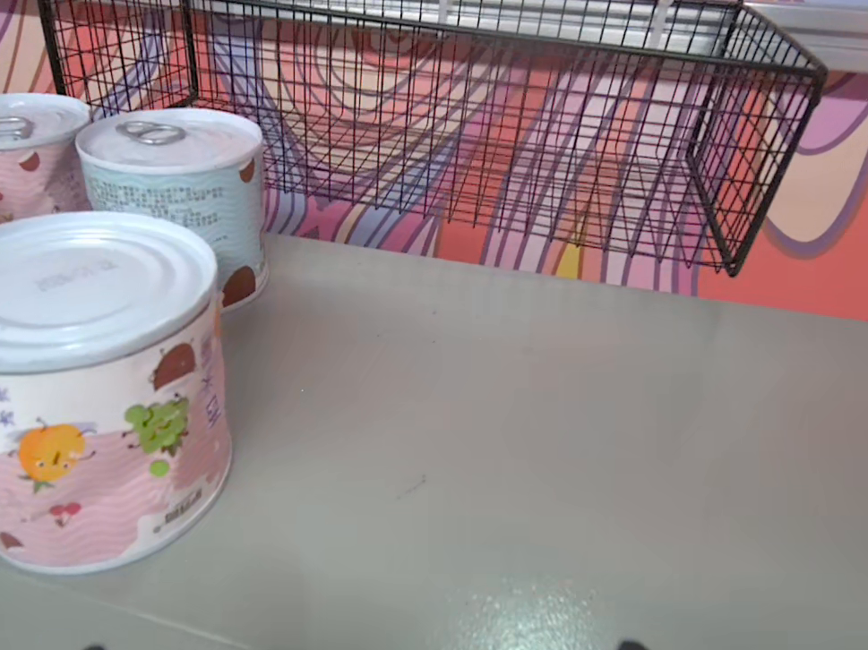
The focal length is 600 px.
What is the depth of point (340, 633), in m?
0.146
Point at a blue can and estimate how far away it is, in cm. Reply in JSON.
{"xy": [167, 163], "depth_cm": 23.7}
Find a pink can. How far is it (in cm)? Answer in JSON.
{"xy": [55, 320], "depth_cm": 14.3}
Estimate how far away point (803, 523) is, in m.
0.176
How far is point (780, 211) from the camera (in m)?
0.435
